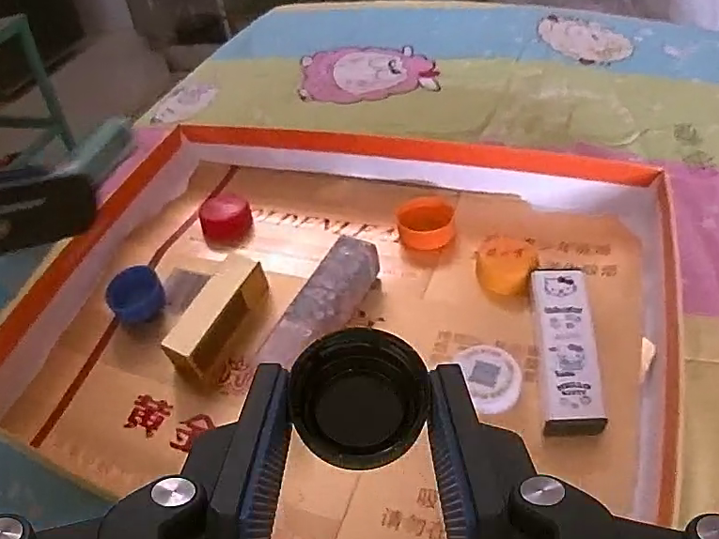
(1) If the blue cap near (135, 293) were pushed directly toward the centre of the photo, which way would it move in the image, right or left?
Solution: right
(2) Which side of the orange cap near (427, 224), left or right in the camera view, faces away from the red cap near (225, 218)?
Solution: right
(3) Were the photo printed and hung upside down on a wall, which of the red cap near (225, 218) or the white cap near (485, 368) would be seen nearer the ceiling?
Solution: the white cap
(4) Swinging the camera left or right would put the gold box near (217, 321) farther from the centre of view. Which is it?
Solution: right
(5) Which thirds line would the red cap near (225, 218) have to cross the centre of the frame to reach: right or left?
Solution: right
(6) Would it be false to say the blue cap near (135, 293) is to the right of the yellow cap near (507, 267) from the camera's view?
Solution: yes
